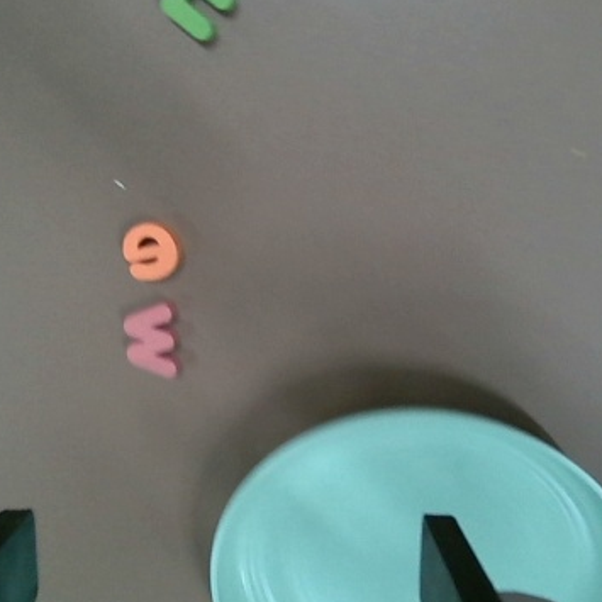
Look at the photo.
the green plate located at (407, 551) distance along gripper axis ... 15 centimetres.
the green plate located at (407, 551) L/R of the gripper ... Right.
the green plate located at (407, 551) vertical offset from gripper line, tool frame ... 9 centimetres down.
